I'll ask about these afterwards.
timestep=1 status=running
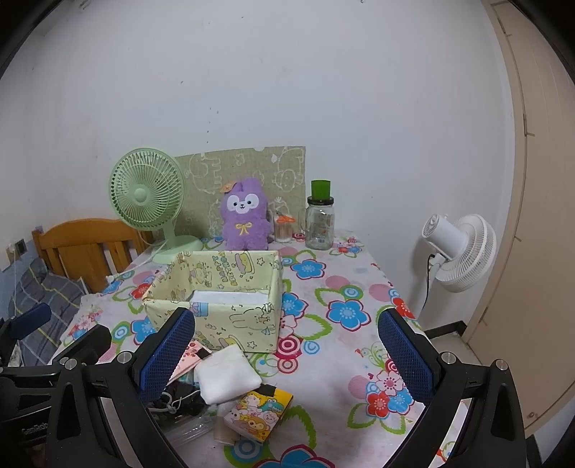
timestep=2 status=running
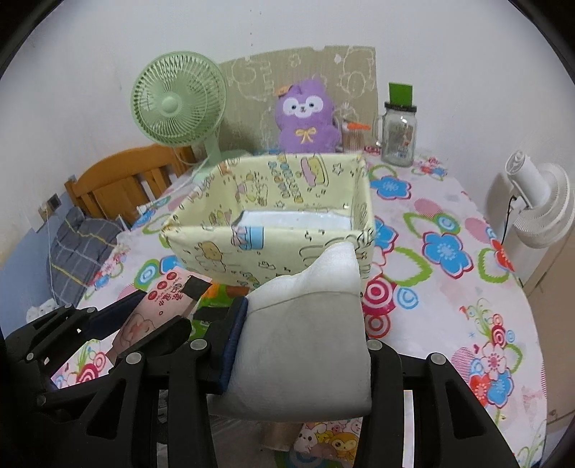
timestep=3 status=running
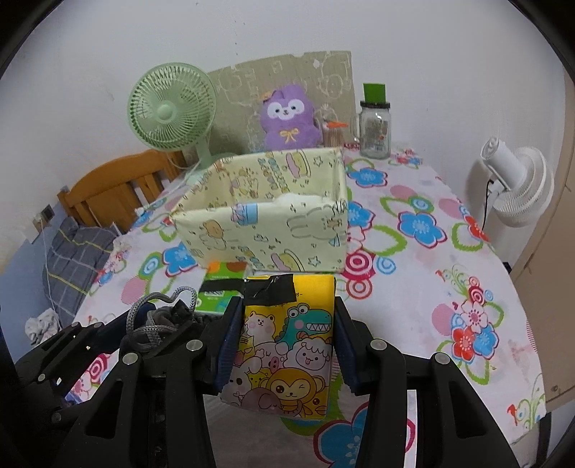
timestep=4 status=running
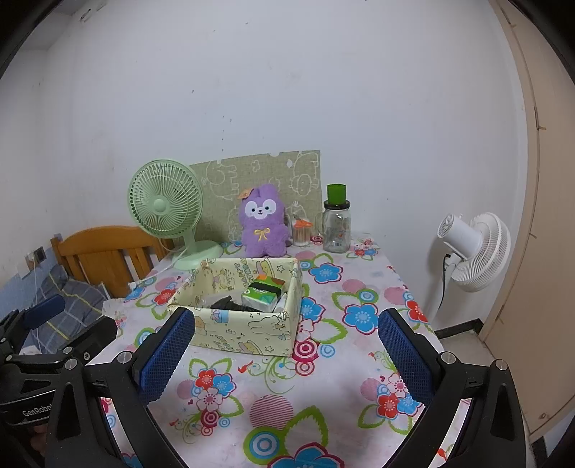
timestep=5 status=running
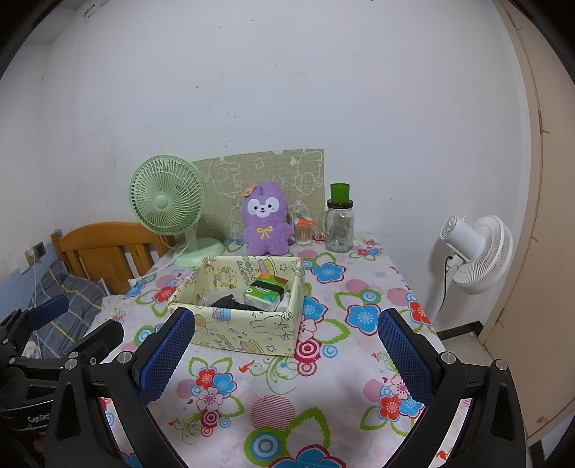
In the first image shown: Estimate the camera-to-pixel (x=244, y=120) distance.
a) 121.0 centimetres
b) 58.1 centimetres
b)
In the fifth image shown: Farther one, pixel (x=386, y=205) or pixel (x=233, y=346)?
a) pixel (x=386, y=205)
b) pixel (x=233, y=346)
a)
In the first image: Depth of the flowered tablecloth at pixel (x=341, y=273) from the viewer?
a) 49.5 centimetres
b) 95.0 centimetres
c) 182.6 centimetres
a)
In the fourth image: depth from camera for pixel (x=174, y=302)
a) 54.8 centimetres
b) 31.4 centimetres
b)
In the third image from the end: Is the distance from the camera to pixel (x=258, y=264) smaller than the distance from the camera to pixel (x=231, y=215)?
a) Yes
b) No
b)
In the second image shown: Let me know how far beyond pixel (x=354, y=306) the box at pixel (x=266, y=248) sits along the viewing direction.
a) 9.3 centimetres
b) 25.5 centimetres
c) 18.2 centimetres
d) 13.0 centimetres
a)
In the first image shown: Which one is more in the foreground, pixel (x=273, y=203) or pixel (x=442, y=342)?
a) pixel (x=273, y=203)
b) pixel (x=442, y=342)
a)
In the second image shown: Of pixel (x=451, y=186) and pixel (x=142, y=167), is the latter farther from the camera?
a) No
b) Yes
b)
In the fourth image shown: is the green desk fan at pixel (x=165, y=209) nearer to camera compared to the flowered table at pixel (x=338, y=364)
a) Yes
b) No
b)
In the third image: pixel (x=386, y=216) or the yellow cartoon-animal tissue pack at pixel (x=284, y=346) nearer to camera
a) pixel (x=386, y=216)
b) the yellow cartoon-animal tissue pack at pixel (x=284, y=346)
b)
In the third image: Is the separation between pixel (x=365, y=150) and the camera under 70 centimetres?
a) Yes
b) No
a)
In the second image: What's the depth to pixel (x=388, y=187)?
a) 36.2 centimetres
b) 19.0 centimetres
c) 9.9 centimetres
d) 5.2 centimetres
a)
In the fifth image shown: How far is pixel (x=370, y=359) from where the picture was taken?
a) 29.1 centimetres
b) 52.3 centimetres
a)
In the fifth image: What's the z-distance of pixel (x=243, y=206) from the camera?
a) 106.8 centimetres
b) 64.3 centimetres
b)
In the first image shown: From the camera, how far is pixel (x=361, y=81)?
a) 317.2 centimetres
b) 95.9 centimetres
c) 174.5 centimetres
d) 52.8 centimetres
d)
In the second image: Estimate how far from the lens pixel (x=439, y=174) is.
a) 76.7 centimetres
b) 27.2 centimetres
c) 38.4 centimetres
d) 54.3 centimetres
c)
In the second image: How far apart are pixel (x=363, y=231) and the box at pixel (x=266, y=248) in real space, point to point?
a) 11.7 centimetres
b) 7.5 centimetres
b)
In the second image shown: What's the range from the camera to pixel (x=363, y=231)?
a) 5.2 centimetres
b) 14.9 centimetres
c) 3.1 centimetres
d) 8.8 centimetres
b)
